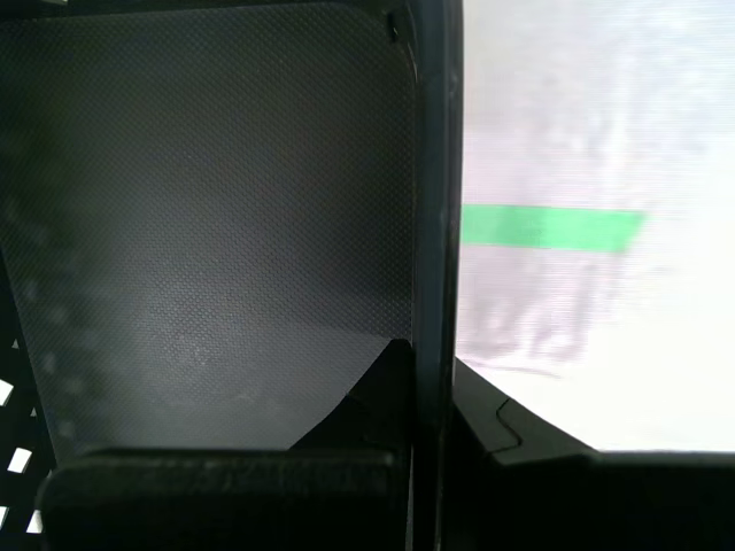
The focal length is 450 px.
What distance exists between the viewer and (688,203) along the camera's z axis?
0.20 metres

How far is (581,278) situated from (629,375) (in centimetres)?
5.3

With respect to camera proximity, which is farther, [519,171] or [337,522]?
[519,171]

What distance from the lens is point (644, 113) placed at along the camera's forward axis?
0.19 metres

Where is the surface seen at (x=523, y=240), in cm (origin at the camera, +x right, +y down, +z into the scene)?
(6.9, -1.8, 21.0)

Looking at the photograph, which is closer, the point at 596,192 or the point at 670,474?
the point at 670,474

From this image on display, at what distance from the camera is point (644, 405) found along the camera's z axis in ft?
0.70

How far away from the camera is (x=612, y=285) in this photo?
0.21 m

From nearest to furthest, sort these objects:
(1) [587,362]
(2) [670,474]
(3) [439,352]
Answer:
(2) [670,474]
(3) [439,352]
(1) [587,362]

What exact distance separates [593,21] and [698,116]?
0.200 feet

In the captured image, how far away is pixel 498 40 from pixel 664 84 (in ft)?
0.24

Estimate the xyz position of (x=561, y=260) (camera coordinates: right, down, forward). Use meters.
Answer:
(0.086, -0.009, 0.210)

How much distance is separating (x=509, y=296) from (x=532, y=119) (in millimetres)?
82

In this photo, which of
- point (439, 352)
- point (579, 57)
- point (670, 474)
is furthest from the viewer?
point (579, 57)

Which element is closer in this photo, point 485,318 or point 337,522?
point 337,522

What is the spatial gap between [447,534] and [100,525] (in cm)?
5.9

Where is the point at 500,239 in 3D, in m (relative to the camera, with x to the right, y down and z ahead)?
(0.058, -0.019, 0.212)

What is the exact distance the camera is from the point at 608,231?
204 mm

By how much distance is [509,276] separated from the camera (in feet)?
0.70

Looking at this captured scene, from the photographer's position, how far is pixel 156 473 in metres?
0.04

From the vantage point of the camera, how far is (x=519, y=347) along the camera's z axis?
0.718 feet

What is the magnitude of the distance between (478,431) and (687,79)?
7.93 inches

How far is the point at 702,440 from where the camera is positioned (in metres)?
0.21
